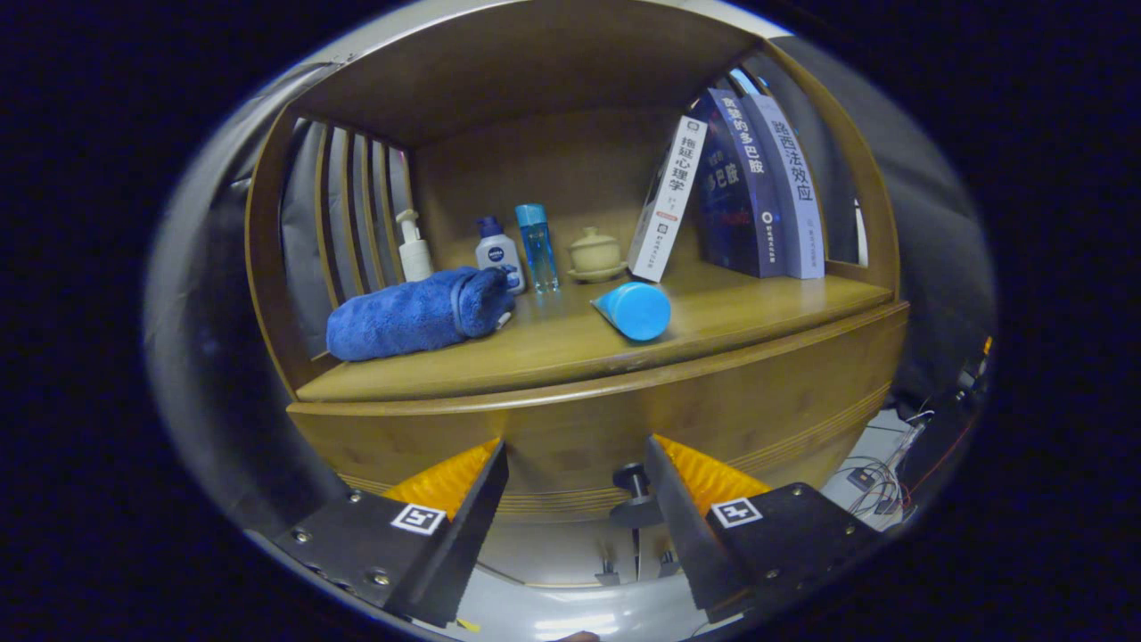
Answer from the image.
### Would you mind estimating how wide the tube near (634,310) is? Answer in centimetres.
3.4 centimetres

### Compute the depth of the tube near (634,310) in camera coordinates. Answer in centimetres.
15.1 centimetres

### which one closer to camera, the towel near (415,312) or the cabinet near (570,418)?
The cabinet

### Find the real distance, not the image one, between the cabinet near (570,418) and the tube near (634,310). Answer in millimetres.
71 millimetres

